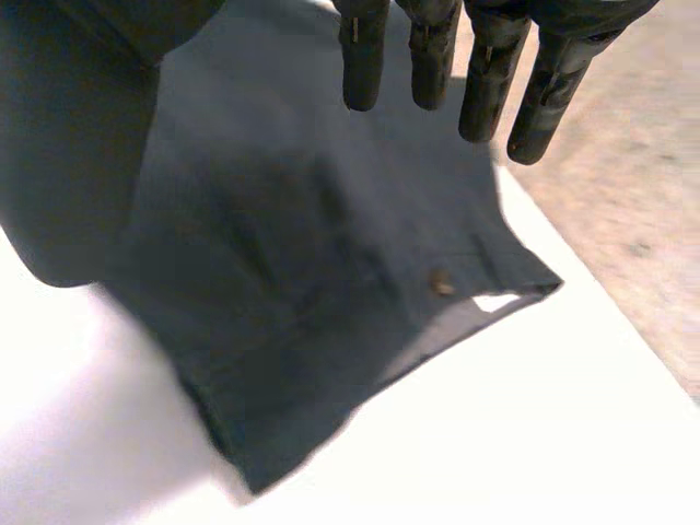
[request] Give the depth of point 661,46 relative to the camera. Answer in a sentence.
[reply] The camera is separated from point 661,46 by 55.0 cm.
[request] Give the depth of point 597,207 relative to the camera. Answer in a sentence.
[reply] The camera is separated from point 597,207 by 61.5 cm.
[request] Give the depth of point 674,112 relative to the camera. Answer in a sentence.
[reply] The camera is separated from point 674,112 by 54.8 cm.
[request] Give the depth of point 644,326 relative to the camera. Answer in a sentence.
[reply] The camera is separated from point 644,326 by 59.0 cm.
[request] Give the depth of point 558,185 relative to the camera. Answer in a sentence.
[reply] The camera is separated from point 558,185 by 64.6 cm.
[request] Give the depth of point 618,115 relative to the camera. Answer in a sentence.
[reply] The camera is separated from point 618,115 by 58.8 cm.
